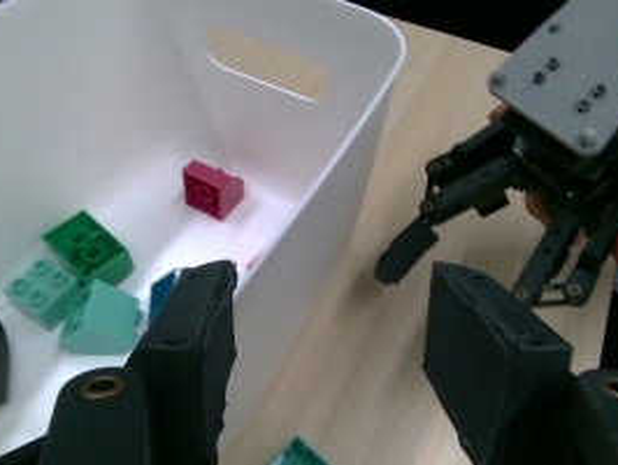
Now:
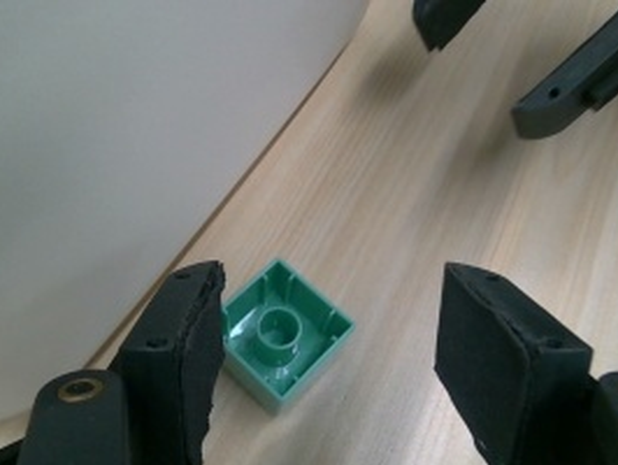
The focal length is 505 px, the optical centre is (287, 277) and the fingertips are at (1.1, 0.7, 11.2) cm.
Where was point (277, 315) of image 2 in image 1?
out of view
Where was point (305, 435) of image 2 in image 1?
out of view
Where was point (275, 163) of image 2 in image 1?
[292, 353]
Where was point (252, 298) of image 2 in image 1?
[281, 461]
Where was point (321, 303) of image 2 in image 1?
[323, 464]
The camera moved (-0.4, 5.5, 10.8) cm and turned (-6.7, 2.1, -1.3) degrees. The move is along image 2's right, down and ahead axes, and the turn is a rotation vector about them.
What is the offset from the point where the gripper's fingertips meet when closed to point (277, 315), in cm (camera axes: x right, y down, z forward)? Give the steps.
In image 1: out of view, so can't triangulate
Depth by eye ≈ 14.4 cm
Right of the camera = (x - centre x) * depth / focal length = (277 - 287) * 14.4 / 505 = -0.3 cm
Down from the camera = (y - centre y) * depth / focal length = (315 - 277) * 14.4 / 505 = 1.1 cm
From the fingertips = (right, down, depth) - fingertips = (-0.3, 1.1, 14.4) - (1.1, 0.7, 11.2) = (-1.4, 0.4, 3.2) cm
Between the fingers? no
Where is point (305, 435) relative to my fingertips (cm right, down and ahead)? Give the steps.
In image 1: out of view, so can't triangulate
Depth by eye ≈ 15.0 cm
Right of the camera = (x - centre x) * depth / focal length = (305 - 287) * 15.0 / 505 = 0.5 cm
Down from the camera = (y - centre y) * depth / focal length = (435 - 277) * 15.0 / 505 = 4.7 cm
From the fingertips = (right, down, depth) - fingertips = (0.5, 4.7, 15.0) - (1.1, 0.7, 11.2) = (-0.6, 4.0, 3.8) cm
Between the fingers? no
